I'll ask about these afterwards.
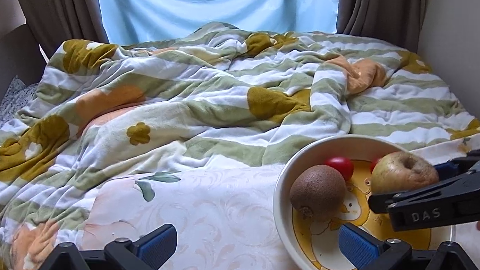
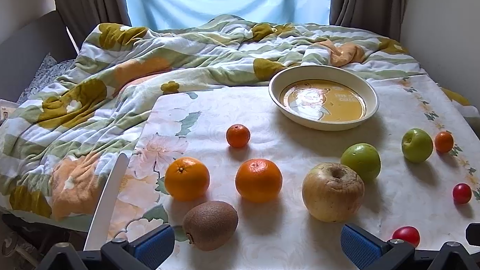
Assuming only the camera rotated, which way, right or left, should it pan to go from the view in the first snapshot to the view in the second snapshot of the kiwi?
Right
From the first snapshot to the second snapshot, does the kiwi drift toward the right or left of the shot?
Left
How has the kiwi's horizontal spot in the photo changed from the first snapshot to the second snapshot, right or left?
Left
